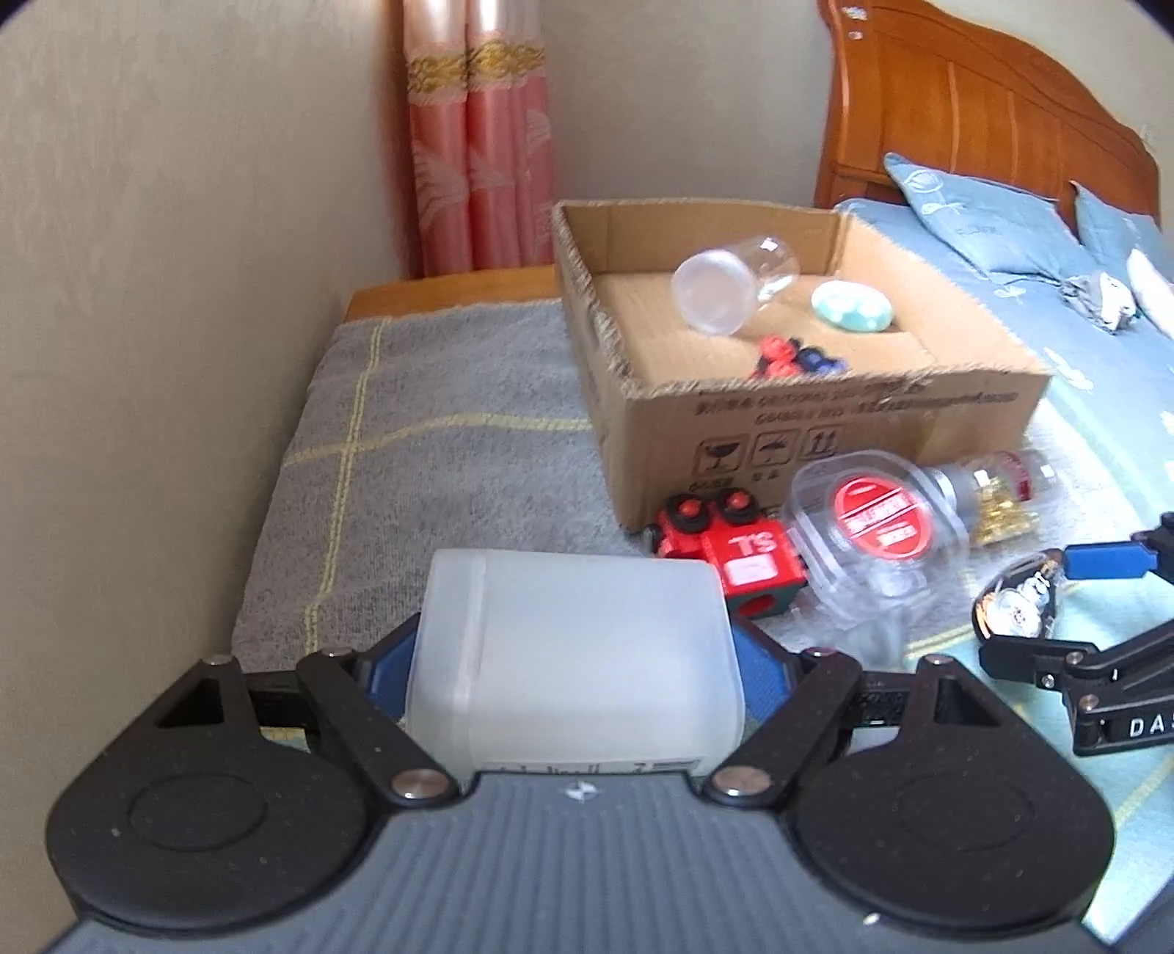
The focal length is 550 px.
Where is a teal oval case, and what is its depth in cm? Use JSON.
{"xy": [852, 309], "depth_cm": 33.2}
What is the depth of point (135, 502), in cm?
15.7
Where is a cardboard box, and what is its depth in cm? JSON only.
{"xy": [808, 426], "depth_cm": 20.6}
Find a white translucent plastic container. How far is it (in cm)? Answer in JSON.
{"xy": [566, 610], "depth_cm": 13.0}
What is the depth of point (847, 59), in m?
0.844
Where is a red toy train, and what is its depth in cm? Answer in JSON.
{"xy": [727, 547], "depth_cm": 20.0}
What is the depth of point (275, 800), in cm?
5.2
